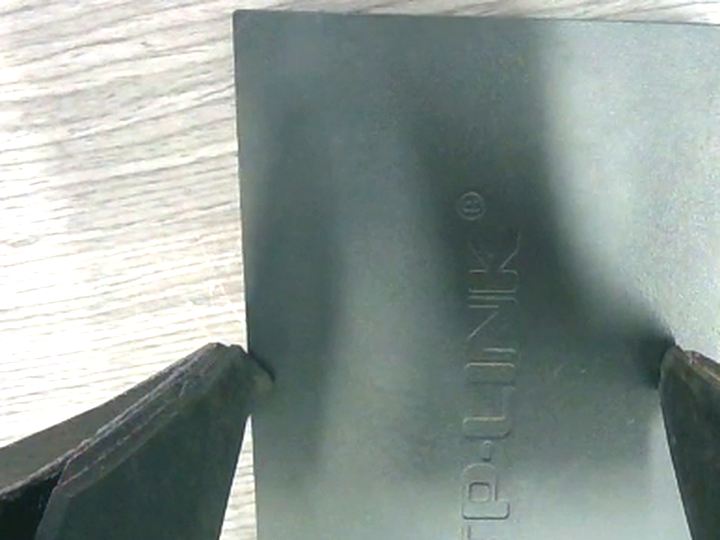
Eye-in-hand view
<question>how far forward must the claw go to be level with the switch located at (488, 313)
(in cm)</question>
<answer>around 0.8 centimeters</answer>
